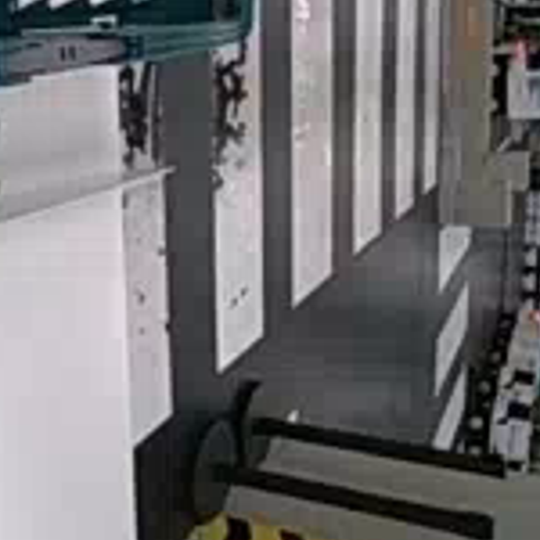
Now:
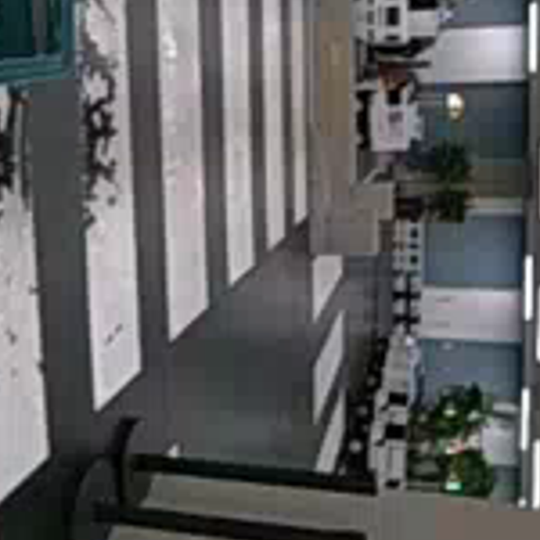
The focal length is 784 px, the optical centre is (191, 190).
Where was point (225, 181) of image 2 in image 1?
[353, 147]
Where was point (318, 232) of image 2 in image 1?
[447, 202]
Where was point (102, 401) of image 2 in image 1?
[225, 363]
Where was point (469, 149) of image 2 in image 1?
out of view
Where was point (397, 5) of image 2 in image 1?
out of view
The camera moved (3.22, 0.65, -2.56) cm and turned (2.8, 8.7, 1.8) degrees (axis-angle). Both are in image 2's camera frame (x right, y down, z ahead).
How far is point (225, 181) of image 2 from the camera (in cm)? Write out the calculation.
In image 1: (353, 147)
Lens distortion: small
Corrected for the turn = (353, 147) rotated by (-2.8, -8.7, -1.8) degrees = (231, 183)
Parallax in x = 231 - 225 = 6 px, too small to triangulate
Depth ≈ 411.4 cm
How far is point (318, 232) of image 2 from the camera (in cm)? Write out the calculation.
In image 1: (447, 202)
Lens distortion: small
Corrected for the turn = (447, 202) rotated by (-2.8, -8.7, -1.8) degrees = (322, 233)
Parallax in x = 322 - 318 = 4 px, too small to triangulate
Depth ≈ 674.5 cm
